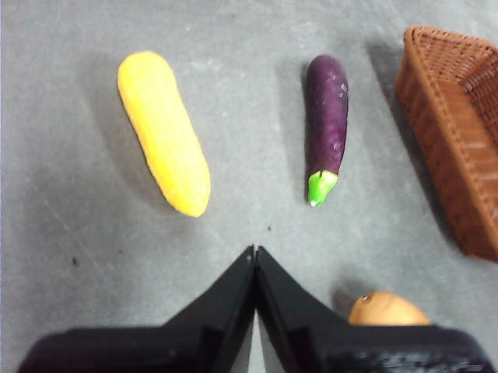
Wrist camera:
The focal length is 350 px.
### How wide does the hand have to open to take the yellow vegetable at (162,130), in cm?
4.0 centimeters

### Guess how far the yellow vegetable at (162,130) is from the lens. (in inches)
10.1 inches

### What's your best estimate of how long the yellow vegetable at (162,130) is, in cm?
13.7 centimeters

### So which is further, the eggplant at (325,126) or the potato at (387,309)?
the eggplant

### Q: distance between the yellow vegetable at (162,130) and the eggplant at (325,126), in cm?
15.5 centimeters

